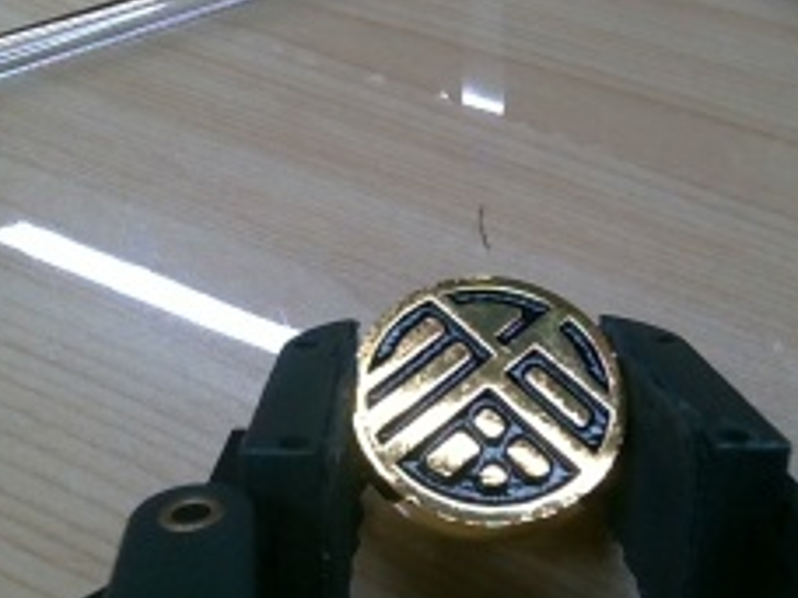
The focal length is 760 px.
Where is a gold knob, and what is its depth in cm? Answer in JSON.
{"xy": [488, 424], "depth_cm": 8.6}
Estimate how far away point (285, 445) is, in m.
0.073
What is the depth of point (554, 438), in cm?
8.5
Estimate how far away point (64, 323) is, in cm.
12.9
